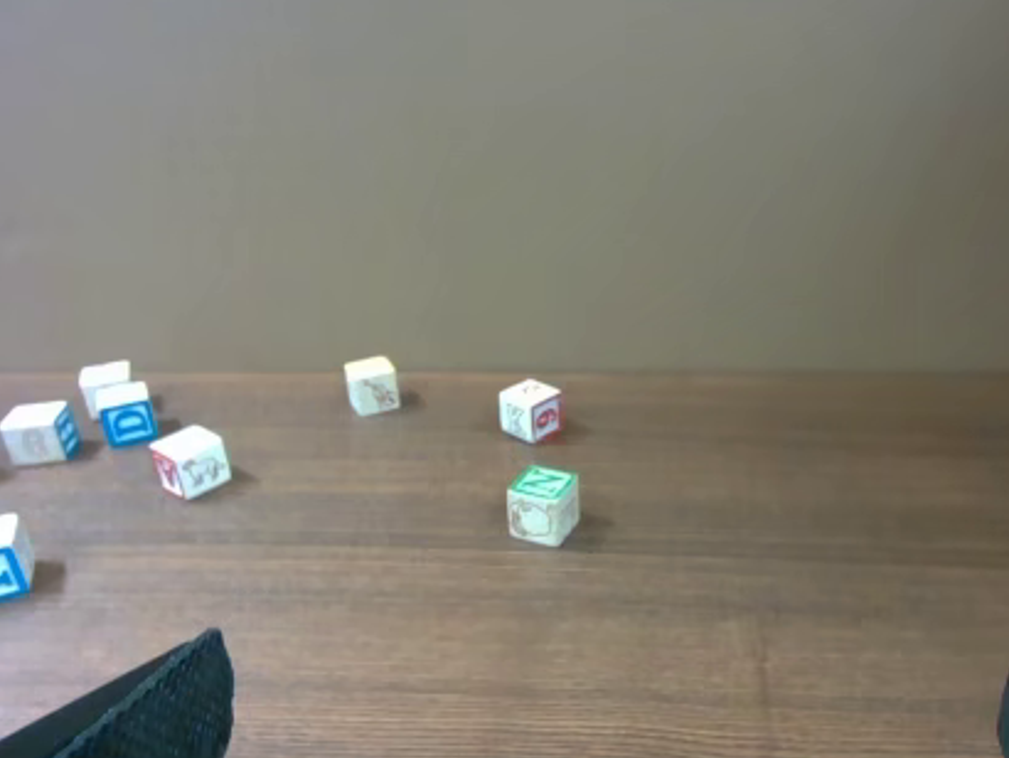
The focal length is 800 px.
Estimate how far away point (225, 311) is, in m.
0.617
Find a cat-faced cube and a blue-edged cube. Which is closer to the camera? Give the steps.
Cat-faced cube: pixel (190, 454), depth ≈ 46.0 cm
Blue-edged cube: pixel (124, 404), depth ≈ 52.2 cm
Comparison: 46.0 < 52.2
Answer: cat-faced cube
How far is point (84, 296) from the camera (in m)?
0.613
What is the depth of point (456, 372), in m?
0.626
